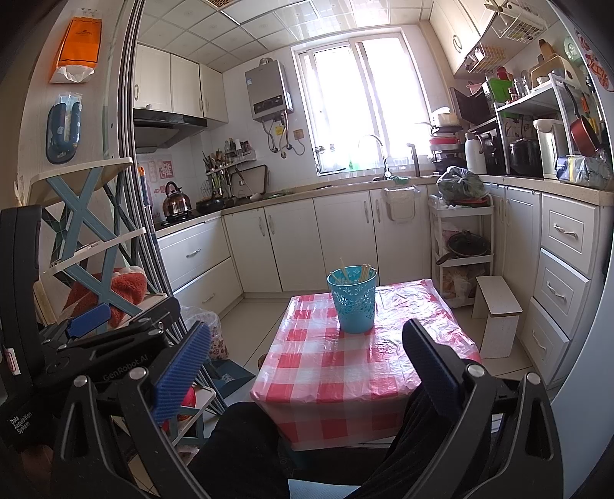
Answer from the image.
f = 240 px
(1) Depth reading at the white trolley? Answer in cm. Reply in plain English.
Solution: Measured from the camera, the white trolley is 108.2 cm away.
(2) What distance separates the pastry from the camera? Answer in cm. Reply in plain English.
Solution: I don't see any pastry in this image.
(3) Please tell me the depth of the surface at (157, 110) as seen from the camera. Answer in cm. Reply in plain English.
Solution: The range from the camera to the surface at (157, 110) is 108.6 cm.
(4) Which is the closer of the two, the surface at (224, 108) or the surface at (157, 102)? Reply in plain English.
Solution: Of the surface at (224, 108) and the surface at (157, 102), nearest the camera position is the surface at (157, 102).
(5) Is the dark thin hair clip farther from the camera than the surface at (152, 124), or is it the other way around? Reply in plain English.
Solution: There isn't a dark thin hair clip in this view.
